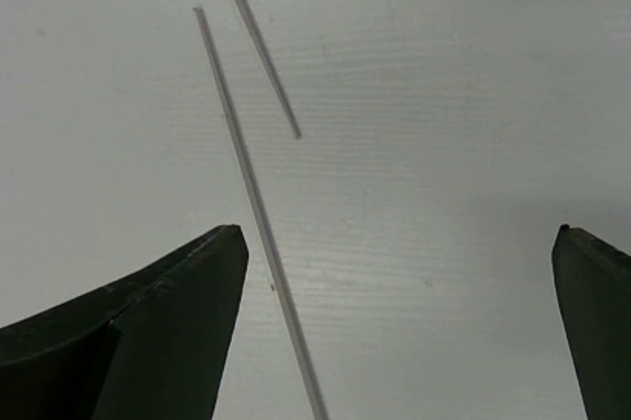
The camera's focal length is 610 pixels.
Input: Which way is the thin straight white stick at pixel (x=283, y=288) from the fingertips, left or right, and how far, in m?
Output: 0.055 m to the left.
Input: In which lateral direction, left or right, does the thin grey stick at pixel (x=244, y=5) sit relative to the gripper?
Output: Left.
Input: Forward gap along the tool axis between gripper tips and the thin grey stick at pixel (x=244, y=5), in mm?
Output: 143 mm.
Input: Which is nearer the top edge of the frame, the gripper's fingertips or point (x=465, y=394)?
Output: The gripper's fingertips.
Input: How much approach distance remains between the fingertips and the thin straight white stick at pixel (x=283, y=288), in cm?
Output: 6.2 cm.
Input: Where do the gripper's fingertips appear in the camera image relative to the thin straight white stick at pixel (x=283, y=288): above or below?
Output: Above.
